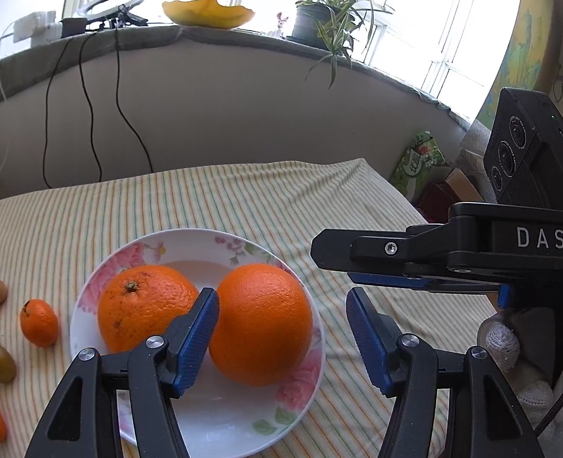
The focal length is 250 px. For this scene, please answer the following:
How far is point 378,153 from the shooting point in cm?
70.1

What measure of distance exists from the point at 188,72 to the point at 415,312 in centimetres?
48.4

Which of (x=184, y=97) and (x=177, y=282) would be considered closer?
(x=177, y=282)

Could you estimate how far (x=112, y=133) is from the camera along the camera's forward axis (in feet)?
1.133

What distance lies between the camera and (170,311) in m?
0.120

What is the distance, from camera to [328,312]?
21.1 cm

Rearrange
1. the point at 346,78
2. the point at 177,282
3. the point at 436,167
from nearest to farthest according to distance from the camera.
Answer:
the point at 177,282 → the point at 346,78 → the point at 436,167

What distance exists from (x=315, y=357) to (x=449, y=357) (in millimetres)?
100

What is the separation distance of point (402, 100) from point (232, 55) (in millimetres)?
492

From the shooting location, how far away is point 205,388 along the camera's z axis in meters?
0.137

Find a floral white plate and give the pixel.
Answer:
(248, 247)

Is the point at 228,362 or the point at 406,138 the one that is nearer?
the point at 228,362

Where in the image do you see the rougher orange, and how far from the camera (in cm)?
(142,307), 11.4 cm

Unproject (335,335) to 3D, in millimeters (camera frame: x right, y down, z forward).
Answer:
(46, 91, 195)

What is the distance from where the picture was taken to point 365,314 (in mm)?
92

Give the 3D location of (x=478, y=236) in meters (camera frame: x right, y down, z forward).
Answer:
(0.056, 0.002, 0.054)

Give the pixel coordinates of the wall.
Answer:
(208,119)

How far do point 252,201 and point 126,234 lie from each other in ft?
0.498

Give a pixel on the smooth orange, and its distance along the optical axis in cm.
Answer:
(261, 324), 11.9 cm

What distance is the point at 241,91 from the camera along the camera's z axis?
417 mm

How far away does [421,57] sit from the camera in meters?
1.311
